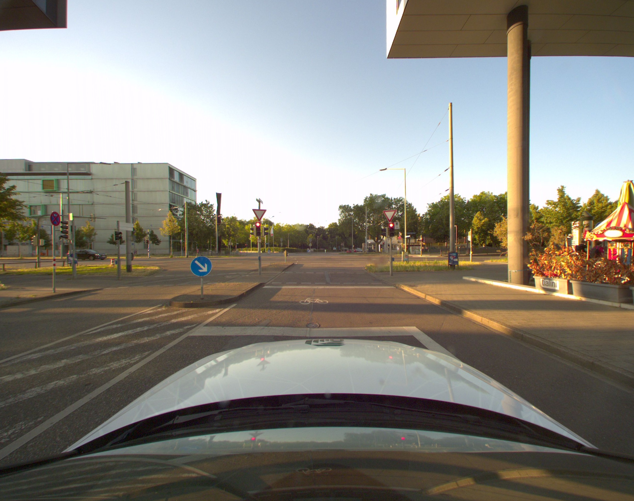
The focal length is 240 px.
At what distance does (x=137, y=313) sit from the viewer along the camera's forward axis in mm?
6089

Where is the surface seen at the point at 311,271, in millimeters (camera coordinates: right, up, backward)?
(-653, -1557, -16385)

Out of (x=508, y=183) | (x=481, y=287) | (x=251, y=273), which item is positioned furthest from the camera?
(x=251, y=273)

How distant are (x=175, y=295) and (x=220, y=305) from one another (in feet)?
10.0

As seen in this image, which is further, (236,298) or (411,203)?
(411,203)

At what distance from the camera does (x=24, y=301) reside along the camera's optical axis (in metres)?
8.04

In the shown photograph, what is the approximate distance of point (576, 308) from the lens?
5.44 meters

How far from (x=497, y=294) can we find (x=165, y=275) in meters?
18.3

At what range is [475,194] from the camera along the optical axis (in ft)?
215

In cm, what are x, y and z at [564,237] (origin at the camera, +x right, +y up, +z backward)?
(872, 40, -851)

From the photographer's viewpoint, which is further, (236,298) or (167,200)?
(167,200)

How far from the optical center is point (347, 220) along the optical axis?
216 ft

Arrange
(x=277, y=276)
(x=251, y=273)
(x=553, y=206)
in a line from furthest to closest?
(x=553, y=206)
(x=251, y=273)
(x=277, y=276)

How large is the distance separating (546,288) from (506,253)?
304 cm

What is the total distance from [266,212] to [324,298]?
35.6 feet

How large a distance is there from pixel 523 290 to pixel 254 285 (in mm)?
9563

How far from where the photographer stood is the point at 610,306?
551cm

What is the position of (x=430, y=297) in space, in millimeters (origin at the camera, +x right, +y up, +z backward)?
(3383, -1485, -7334)

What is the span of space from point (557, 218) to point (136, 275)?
35152 millimetres

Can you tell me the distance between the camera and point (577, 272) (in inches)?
251

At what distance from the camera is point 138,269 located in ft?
62.1

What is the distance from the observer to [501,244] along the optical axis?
33.1ft

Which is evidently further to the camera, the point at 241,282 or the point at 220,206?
the point at 220,206
